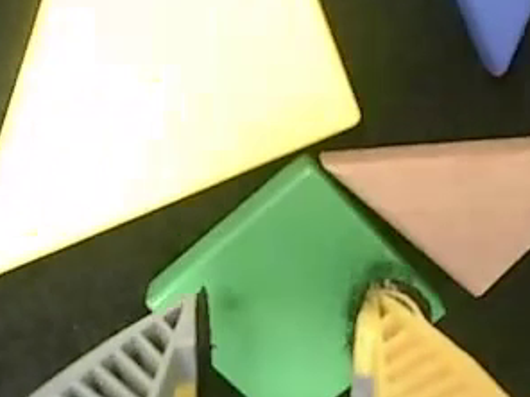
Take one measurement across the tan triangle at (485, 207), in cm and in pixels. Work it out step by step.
Actual size ≈ 2.4 cm
Edges: (480, 139), (491, 286)
Size in the image = sqrt((491 - 480)^2 + (286 - 139)^2) = 147 px
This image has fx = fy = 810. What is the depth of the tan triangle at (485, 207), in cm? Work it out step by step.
Depth = focal length * actual size / size in the image = 810 * 2.4 / 147 = 13.2 cm
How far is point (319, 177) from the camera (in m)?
0.121
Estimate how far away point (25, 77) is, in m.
0.118
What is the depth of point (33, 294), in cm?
13.5
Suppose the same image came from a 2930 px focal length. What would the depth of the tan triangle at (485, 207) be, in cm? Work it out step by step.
Depth = focal length * actual size / size in the image = 2930 * 2.4 / 147 = 47.8 cm
